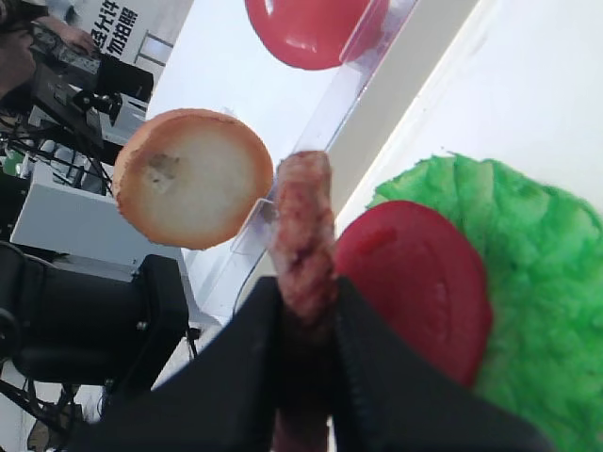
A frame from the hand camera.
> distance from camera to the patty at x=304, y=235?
100 millimetres
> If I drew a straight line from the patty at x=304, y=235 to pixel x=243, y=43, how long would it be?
379 millimetres
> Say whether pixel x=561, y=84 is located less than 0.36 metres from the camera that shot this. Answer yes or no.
Yes
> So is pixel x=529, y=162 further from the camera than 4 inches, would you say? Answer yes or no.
Yes
